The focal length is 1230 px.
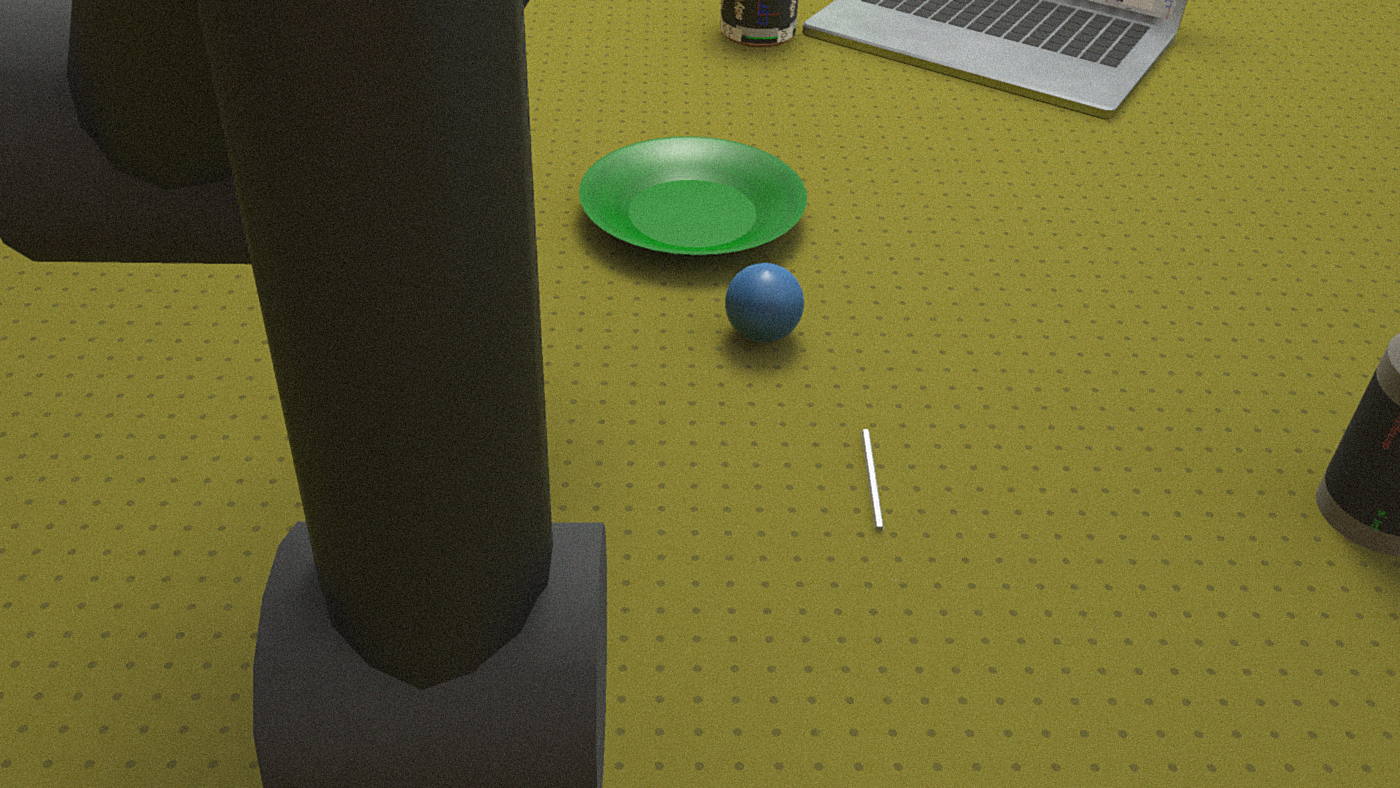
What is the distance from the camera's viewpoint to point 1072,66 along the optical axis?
1.140 meters

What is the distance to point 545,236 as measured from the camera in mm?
913

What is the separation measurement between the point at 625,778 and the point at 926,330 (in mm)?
398

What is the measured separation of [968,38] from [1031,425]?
55.3 centimetres

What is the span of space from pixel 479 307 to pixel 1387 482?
0.570 meters

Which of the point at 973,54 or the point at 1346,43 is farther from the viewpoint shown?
the point at 1346,43

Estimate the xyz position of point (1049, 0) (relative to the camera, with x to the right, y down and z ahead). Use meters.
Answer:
(0.358, -0.403, 1.260)

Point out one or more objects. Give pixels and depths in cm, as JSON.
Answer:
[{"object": "laptop", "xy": [1015, 43], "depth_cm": 117.6}, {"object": "plate", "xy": [693, 195], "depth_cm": 95.7}]

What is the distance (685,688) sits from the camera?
0.605m

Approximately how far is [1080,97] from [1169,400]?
1.330 ft

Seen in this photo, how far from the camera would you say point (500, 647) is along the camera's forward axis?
359mm

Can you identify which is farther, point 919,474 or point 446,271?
point 919,474

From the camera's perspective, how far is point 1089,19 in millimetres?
1226

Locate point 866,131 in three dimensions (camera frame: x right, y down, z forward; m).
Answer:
(0.143, -0.225, 1.055)

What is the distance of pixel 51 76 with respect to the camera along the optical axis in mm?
383

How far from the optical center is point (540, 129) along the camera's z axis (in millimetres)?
1039

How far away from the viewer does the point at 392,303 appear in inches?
11.05

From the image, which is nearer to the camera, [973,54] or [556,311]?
[556,311]
